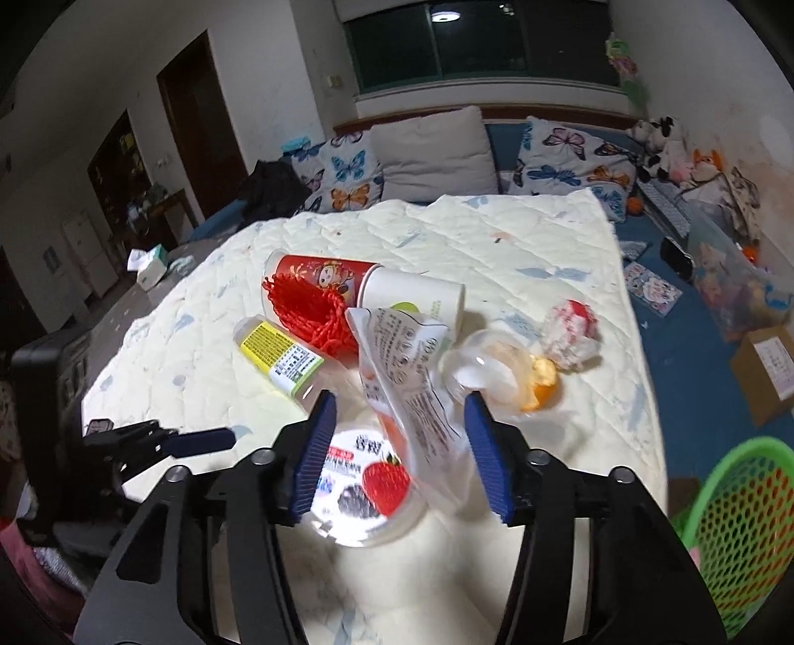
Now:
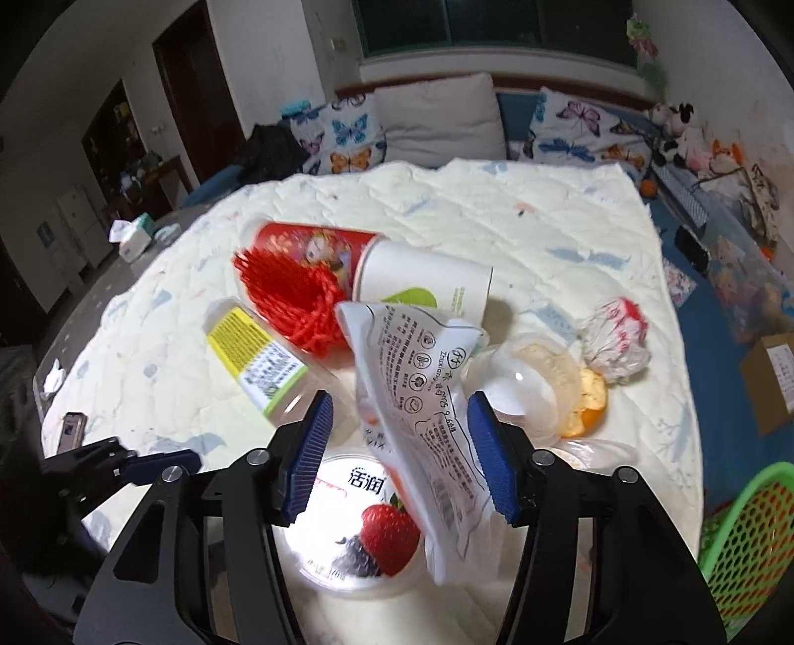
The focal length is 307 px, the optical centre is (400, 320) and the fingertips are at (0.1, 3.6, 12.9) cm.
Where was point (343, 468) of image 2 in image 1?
[350, 436]
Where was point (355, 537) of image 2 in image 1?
[359, 488]
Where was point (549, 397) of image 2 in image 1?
[511, 381]
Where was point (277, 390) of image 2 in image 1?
[301, 376]
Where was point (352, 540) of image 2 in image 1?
[356, 490]
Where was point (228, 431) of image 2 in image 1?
[254, 422]
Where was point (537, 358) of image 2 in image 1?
[502, 352]
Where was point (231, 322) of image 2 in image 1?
[259, 332]
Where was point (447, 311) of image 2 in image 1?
[425, 315]
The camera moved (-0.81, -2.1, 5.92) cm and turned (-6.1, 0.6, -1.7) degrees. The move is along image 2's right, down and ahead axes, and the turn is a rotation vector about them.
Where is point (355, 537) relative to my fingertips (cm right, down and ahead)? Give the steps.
Same point in image 1: (359, 488)
Lens distortion: too large to triangulate
Depth ~ 12.3 cm
Right of the camera ~ -2.2 cm
Down from the camera ~ 10.8 cm
Offset = (right, down, depth) - fingertips = (-2.2, 10.8, 12.3) - (0.1, 3.6, 12.9) = (-2.3, 7.2, -0.6) cm
If I closed now, would that point be between the fingertips? no
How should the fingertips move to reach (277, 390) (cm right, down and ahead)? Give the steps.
Same point in image 1: (301, 376)
Lens distortion: small
Corrected for the turn = (301, 376) rotated by (6.1, -0.6, 1.7) degrees = (298, 340)
Shift in y = 340 - 390 = -50 px
Pixels from centre = 340 - 320 = 20 px
Depth = (focal length * move down - pixels from centre * move ahead) / shift = (307 * (-2.1) - 20 * 5.92) / (-50) = (-644.7 - 118.4) / (-50) = -763.1 / (-50) = 15.3 cm
Right of the camera ~ -6.6 cm
Down from the camera ~ 3.8 cm
Offset = (right, down, depth) - fingertips = (-6.6, 3.8, 15.3) - (0.1, 3.6, 12.9) = (-6.7, 0.2, 2.4) cm
If I closed now, would that point be between the fingertips? no
